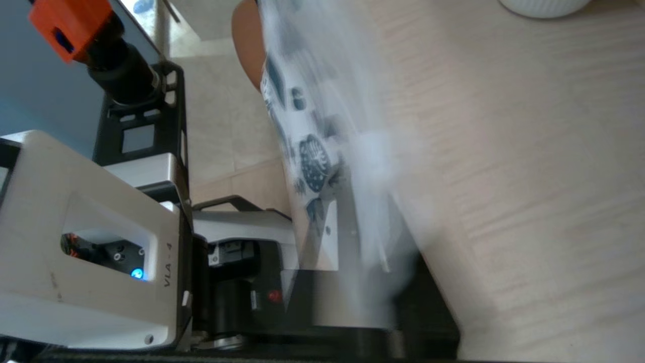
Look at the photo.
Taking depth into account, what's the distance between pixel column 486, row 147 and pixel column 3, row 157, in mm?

approx 378mm

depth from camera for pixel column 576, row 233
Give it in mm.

About 222mm from the camera.

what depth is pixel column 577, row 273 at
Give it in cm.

Around 21.1cm.

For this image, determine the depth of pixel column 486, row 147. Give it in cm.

Close to 26.5cm.

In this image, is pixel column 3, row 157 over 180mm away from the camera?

Yes

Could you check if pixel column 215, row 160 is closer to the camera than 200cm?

Yes

